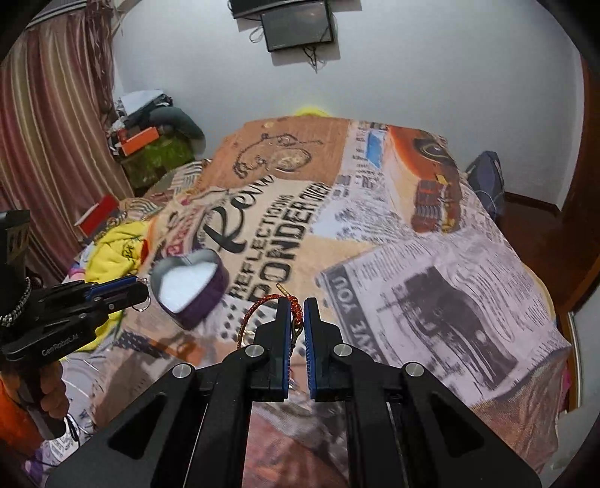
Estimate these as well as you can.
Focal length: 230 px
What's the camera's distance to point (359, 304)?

24.5 cm.

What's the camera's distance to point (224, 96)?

133.1 cm.

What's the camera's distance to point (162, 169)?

117.8 cm.

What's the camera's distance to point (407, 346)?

19.2 cm.

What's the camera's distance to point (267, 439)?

15.2 cm.

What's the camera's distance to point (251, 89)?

125.9 cm.

